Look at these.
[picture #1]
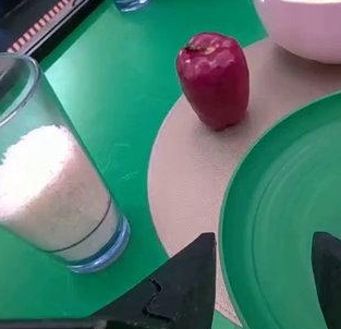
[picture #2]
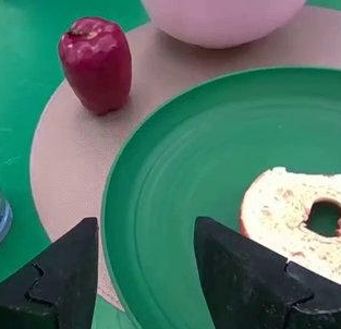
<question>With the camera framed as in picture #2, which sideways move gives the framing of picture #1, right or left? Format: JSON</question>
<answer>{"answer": "left"}</answer>
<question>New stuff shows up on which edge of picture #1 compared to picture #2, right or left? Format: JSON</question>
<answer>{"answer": "left"}</answer>
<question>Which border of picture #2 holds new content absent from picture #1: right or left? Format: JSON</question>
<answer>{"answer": "right"}</answer>
